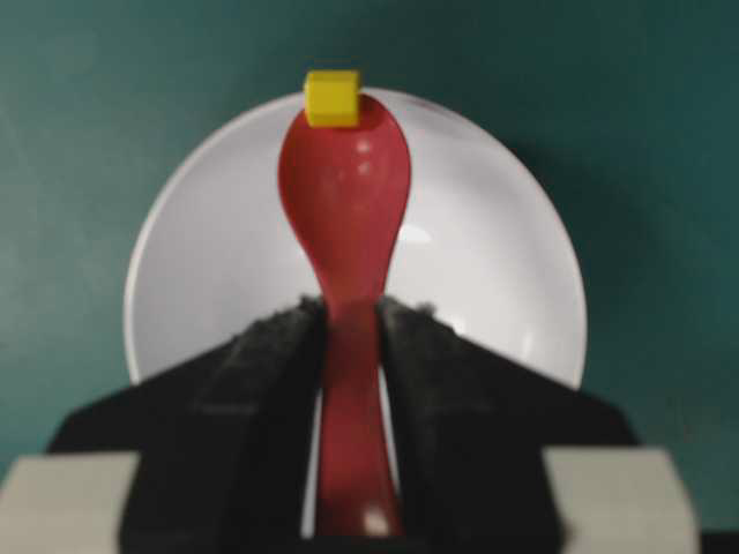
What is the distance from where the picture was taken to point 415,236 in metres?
0.288

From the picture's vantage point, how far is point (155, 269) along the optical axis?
0.262 m

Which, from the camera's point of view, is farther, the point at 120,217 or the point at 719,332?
the point at 120,217

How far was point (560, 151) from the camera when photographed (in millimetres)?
294

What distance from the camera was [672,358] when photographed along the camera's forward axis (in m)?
0.284

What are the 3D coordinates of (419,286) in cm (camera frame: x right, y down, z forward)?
(2.1, 0.0, 29.0)

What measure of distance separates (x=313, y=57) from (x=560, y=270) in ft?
0.483

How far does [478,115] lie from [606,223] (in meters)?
0.066

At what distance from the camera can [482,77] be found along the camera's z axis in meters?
0.300

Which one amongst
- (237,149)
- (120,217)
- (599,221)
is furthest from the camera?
(120,217)

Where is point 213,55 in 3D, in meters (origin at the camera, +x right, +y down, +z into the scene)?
(-0.065, -0.100, 0.322)

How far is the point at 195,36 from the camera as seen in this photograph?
324mm

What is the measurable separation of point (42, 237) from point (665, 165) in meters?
0.266

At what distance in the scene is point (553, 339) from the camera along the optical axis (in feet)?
0.775

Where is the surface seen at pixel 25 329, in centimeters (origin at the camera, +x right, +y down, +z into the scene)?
(-15.3, 1.9, 33.8)

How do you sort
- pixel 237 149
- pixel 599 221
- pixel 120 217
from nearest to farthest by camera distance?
pixel 237 149 → pixel 599 221 → pixel 120 217

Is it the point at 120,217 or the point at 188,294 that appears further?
the point at 120,217

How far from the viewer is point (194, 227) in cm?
26.8

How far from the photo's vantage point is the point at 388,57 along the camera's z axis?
0.308 meters

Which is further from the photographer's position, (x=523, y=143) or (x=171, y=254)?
(x=523, y=143)

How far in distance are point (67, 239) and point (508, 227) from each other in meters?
0.199

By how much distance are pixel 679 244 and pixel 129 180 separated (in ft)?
0.751

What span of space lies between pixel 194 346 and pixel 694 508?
0.197m
